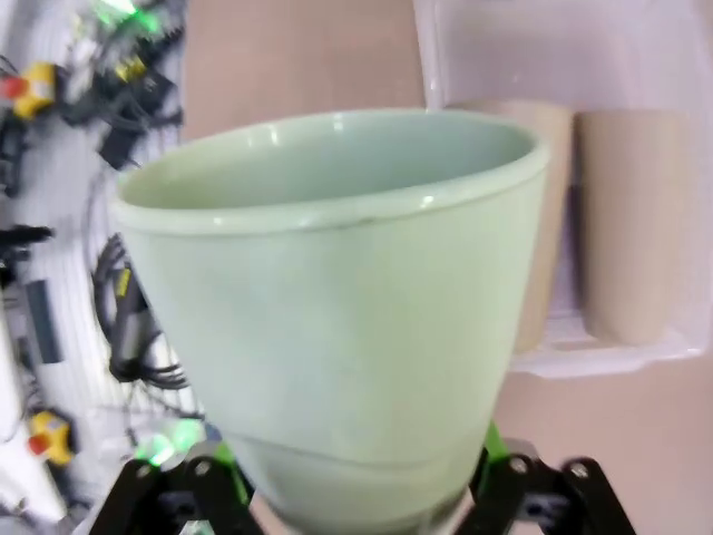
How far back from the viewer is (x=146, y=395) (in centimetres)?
54.2

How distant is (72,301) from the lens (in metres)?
0.546

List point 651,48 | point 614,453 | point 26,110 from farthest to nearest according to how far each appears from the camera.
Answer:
point 26,110 → point 614,453 → point 651,48

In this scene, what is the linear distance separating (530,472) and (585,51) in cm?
33.5

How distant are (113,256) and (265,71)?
35.4 cm

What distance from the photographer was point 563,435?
316 mm

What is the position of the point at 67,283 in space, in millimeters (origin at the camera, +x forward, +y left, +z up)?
(544, 473, -1)

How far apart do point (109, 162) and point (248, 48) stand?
318 mm

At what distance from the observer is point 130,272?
46.7 cm

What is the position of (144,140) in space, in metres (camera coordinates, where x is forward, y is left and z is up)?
(0.487, 0.296, 0.197)

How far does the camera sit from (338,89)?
1.000 feet

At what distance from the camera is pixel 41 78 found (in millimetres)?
445

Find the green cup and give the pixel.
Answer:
(333, 291)

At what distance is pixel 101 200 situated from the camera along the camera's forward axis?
1.680 feet

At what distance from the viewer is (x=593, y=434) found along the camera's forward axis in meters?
0.311

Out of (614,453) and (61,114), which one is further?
(61,114)

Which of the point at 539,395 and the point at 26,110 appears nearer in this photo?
the point at 539,395

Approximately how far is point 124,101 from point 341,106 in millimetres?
370
